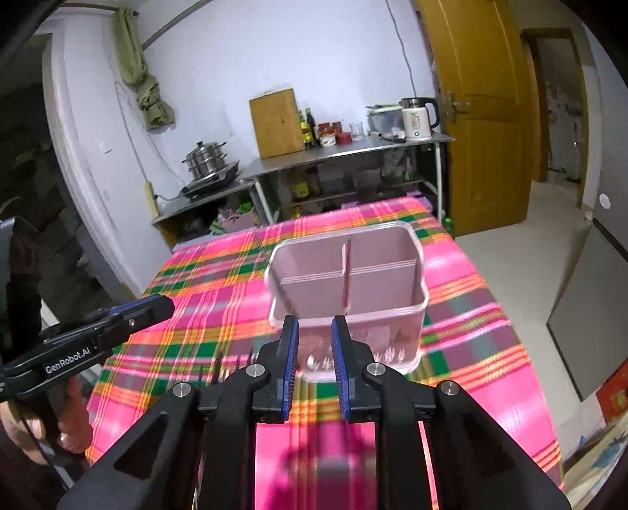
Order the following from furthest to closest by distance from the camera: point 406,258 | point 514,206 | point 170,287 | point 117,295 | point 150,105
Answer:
point 117,295
point 514,206
point 150,105
point 170,287
point 406,258

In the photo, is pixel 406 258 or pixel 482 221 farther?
pixel 482 221

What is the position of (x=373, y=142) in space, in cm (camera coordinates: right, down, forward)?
(34.2, -69.0, 122.0)

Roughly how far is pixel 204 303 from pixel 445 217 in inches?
59.99

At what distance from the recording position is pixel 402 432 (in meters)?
0.050

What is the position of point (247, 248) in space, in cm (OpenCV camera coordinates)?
(-16.4, -3.7, 58.7)

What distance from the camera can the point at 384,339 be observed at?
0.217m

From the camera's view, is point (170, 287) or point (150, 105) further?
point (150, 105)

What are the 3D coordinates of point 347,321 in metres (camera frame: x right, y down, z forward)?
(0.030, 0.049, 0.201)

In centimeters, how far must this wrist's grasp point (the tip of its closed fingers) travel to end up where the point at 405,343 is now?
13.8

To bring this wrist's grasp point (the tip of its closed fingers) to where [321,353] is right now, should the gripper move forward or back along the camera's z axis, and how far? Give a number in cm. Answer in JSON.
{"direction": "forward", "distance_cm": 11.2}

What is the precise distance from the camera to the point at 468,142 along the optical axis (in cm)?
109.4

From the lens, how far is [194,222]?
1461 millimetres

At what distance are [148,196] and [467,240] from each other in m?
2.145

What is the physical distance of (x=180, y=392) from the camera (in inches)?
2.41

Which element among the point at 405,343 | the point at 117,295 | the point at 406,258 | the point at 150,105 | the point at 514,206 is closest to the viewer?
the point at 405,343

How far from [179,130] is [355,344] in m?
1.929

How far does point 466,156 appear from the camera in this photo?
114.8 centimetres

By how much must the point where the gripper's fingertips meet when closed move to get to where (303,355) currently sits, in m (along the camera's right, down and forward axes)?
(-0.011, 0.062, 0.118)

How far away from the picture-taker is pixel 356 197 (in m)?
1.533

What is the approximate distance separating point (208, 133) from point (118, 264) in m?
1.073

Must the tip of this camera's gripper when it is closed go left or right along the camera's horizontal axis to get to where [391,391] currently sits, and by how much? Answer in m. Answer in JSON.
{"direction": "right", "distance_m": 0.025}

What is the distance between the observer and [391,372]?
0.255 ft

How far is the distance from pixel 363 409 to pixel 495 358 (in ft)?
0.861

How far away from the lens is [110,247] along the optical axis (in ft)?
3.327

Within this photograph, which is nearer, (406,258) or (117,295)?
(406,258)

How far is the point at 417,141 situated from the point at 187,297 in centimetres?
121.1
